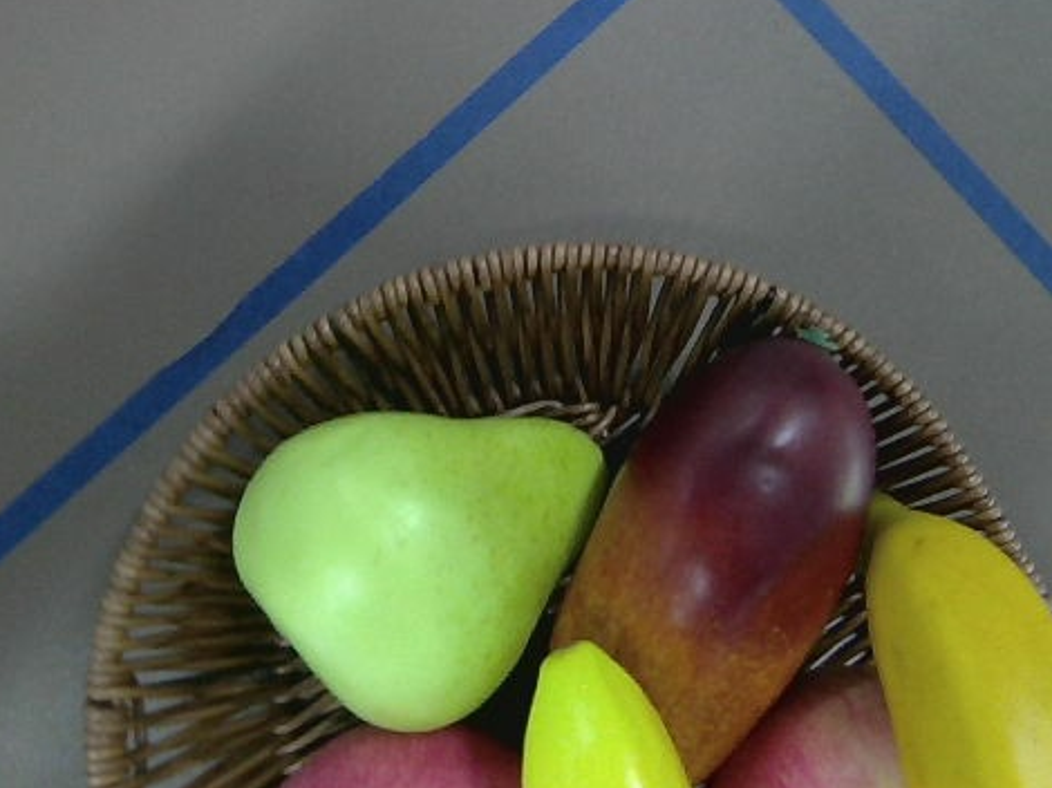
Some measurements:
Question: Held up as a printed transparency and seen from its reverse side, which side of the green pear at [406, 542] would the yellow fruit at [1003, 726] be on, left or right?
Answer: left

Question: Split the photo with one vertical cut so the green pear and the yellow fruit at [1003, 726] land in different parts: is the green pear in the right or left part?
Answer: left

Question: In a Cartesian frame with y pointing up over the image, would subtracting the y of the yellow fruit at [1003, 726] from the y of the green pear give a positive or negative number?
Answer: positive

